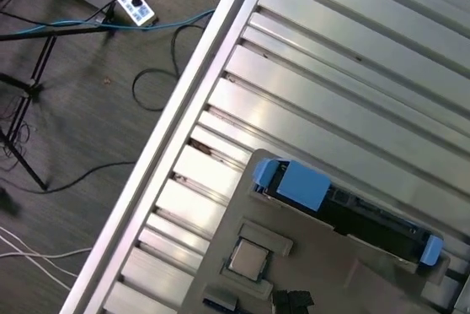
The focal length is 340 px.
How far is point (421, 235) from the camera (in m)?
0.20
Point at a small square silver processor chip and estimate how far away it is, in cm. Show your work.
Position in the image: (248, 260)
Edges: (233, 252), (263, 266)
Span in the image = sqrt((263 - 233)^2 + (266 - 252)^2) = 33 px
Actual span: about 3.3 cm
Depth = focal length * actual span / span in the image = 340 * 3.3 / 33 = 34.0 cm
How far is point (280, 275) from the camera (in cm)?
33.8
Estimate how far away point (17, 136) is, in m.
1.19
